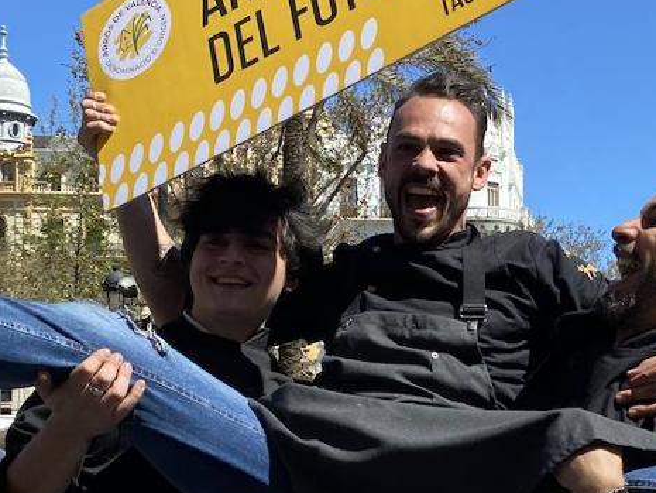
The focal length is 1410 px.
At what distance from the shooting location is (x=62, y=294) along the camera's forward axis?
37266mm

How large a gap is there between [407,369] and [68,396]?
65 cm

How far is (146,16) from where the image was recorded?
3.60 m

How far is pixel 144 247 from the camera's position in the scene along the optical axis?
3506 millimetres

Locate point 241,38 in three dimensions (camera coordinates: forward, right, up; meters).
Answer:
(3.42, -0.21, 0.50)

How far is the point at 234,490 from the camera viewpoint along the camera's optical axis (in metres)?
2.62

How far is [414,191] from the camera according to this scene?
10.1 ft

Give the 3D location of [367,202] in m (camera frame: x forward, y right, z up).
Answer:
(21.08, 0.60, 0.66)

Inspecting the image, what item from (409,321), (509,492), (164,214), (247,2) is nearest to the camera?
(509,492)

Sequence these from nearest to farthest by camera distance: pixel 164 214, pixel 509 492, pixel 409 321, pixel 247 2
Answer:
pixel 509 492, pixel 409 321, pixel 247 2, pixel 164 214

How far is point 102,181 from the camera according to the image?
143 inches

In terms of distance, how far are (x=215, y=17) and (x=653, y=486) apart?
169 cm

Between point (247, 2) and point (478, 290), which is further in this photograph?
point (247, 2)

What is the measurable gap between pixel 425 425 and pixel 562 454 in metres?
0.27

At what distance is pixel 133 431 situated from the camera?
2.60 meters

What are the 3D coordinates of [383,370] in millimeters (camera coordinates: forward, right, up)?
(2734, 108, -241)

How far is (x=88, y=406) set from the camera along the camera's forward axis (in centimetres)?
251

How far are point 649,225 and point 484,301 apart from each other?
377 mm

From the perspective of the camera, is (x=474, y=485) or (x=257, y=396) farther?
(x=257, y=396)

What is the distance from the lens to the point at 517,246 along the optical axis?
3041mm

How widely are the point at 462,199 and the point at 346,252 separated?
0.99ft

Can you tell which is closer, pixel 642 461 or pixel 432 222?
pixel 642 461

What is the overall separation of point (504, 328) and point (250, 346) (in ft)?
1.89
